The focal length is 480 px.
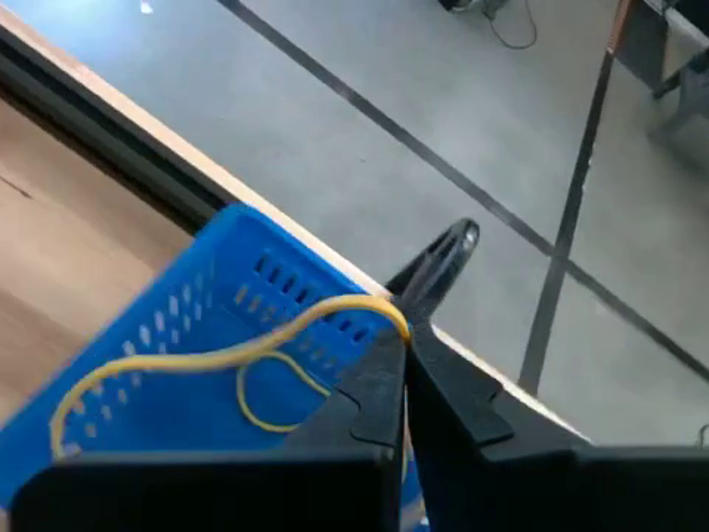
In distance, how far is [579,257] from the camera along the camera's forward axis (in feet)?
6.115

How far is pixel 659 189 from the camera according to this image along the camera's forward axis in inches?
96.69

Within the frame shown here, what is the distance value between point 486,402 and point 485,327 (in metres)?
1.467

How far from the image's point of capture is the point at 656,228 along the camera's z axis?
7.363ft

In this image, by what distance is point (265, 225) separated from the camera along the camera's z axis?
180 millimetres

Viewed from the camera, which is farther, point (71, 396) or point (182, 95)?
point (182, 95)

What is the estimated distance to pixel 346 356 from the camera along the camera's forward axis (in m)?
0.208

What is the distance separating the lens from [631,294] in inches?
74.61

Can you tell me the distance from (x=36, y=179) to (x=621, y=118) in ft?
10.069

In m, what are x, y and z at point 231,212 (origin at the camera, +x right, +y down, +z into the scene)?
(-0.045, -0.019, 0.174)

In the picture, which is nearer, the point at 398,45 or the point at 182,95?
the point at 182,95

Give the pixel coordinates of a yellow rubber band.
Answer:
[177,362]

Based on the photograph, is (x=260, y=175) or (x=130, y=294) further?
(x=260, y=175)

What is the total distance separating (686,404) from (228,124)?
1863mm

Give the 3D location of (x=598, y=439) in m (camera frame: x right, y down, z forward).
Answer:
(0.755, 0.536, 1.454)

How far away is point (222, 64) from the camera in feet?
5.015

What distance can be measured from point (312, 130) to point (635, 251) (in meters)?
1.507

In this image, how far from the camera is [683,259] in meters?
2.220
